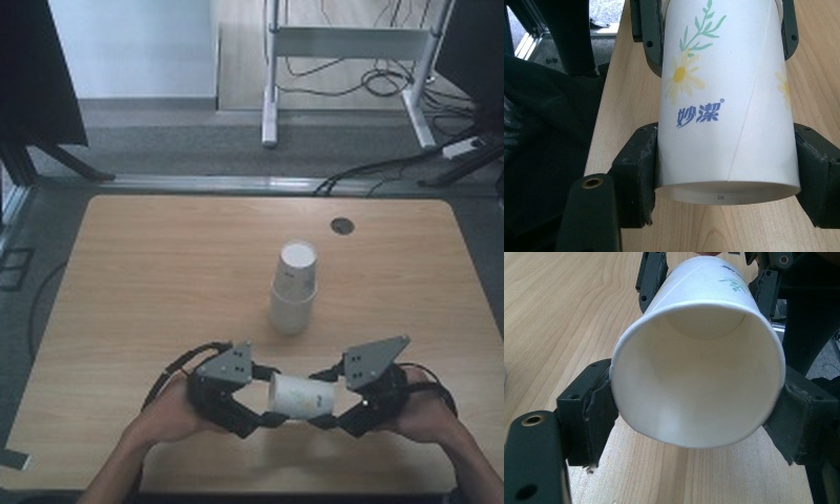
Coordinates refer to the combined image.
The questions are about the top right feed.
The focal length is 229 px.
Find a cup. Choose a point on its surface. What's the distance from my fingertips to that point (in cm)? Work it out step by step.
Where the fingertips would meet: pixel (720, 139), depth ≈ 11.2 cm
Cup: pixel (727, 130), depth ≈ 6.9 cm
Ahead = object depth − fingertip depth = 6.9 − 11.2 = -4.3 cm
Right of the fingertips ≈ -0.1 cm
Down from the fingertips ≈ -0.5 cm
Total distance = √(ahead² + right² + down²) = √((-4.3)² + (-0.1)² + (-0.5)²) = 4.3 cm
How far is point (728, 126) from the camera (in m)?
0.069
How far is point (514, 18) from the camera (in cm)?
103.4
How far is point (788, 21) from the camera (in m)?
0.120
